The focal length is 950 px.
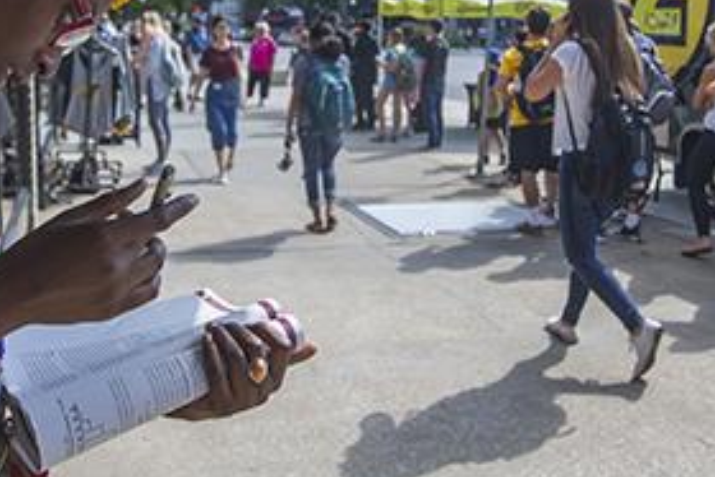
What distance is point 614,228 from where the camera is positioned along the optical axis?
26.4 feet

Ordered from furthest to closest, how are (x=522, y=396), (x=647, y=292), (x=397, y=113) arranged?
(x=397, y=113), (x=647, y=292), (x=522, y=396)

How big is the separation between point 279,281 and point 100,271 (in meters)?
5.56

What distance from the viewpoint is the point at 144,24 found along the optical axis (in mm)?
11095

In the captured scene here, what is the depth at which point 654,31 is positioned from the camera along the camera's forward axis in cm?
1062

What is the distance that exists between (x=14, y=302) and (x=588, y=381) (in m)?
4.17

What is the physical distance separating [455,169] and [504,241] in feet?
12.2

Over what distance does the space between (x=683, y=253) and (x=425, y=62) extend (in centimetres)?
690

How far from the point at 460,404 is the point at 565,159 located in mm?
1378

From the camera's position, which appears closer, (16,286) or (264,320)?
(16,286)

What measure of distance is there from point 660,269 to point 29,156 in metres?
4.83

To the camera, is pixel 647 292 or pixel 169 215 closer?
pixel 169 215

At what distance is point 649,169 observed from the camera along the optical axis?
16.8 feet

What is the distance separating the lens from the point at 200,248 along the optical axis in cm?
737

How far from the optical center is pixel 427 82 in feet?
44.2

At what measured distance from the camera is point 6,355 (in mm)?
1458

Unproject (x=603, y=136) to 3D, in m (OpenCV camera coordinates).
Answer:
(1.26, -0.53, 4.78)

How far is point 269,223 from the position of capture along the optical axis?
27.2 feet

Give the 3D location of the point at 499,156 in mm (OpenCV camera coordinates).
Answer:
(1892, -1106, 12556)

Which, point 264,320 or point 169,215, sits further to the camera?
point 264,320

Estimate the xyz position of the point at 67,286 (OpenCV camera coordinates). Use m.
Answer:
(-0.28, 0.04, 0.96)

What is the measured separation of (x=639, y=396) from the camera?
463cm

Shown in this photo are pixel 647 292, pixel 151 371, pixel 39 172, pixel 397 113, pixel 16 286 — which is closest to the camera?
pixel 16 286
